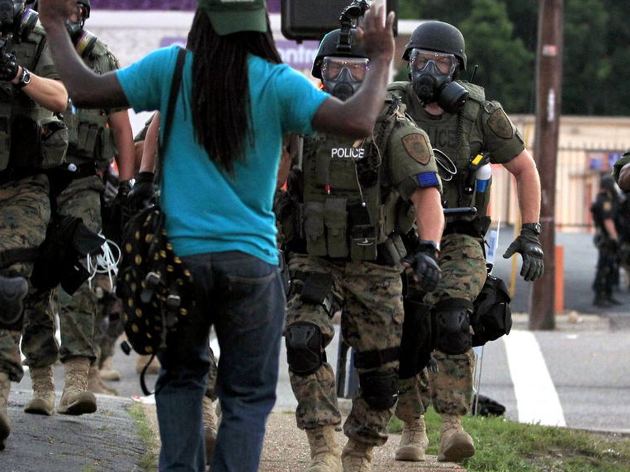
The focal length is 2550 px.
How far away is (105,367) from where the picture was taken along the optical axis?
23.0m

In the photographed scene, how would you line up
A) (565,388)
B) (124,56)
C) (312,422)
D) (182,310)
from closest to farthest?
(182,310), (312,422), (565,388), (124,56)

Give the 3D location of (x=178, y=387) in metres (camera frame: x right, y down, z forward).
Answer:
(-0.46, 0.52, 8.67)

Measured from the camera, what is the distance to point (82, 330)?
47.4 feet

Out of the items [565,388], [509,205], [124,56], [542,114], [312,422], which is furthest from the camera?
[509,205]

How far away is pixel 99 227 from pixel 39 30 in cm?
144

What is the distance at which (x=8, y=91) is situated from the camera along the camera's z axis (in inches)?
481

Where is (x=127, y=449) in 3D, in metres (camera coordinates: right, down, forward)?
(-0.91, 1.04, 12.36)

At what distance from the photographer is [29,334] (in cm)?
1342

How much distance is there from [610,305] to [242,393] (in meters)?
31.1

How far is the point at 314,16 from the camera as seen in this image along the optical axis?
19.4m

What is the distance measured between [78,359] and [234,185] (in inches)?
230

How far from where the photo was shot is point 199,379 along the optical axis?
28.7 ft

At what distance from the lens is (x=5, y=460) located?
10781 mm

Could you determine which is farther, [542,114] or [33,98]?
[542,114]

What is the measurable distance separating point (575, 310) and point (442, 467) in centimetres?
2584

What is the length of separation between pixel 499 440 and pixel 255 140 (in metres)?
7.52

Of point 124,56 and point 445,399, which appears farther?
point 124,56

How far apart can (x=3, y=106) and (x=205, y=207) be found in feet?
12.8

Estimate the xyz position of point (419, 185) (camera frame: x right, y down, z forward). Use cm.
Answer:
(48, -23, 1175)

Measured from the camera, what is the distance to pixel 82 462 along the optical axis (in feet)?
36.7

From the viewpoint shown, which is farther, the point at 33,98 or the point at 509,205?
the point at 509,205

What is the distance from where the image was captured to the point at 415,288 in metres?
12.6
